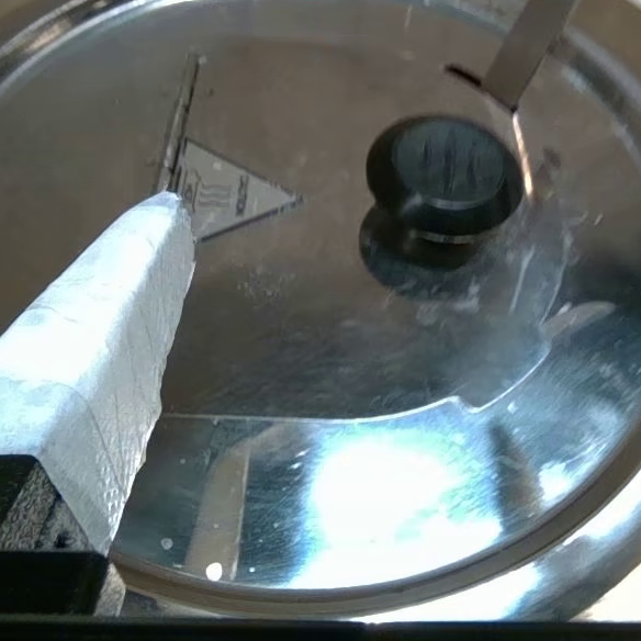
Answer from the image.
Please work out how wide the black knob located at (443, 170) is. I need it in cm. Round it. 4
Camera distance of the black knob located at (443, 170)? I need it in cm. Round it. 19
